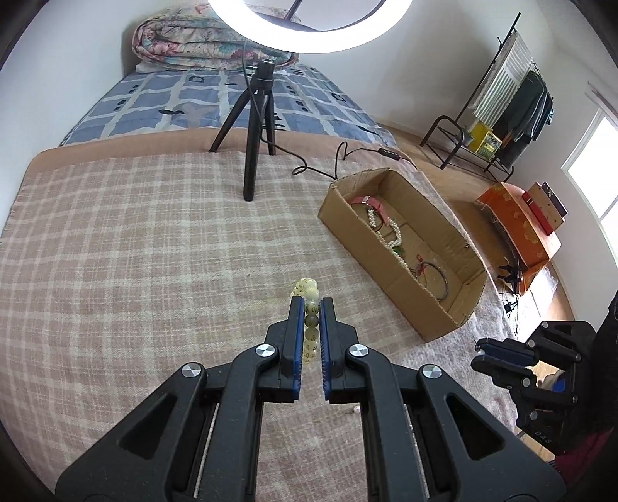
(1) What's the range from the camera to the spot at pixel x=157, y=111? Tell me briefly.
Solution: Maybe 43.2cm.
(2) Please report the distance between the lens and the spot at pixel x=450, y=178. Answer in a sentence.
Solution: I'd estimate 157.5cm.
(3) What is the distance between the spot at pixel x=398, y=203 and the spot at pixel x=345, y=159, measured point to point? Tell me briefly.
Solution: 15.6cm or so.
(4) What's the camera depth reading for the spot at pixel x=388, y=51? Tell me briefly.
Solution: 120.9cm.
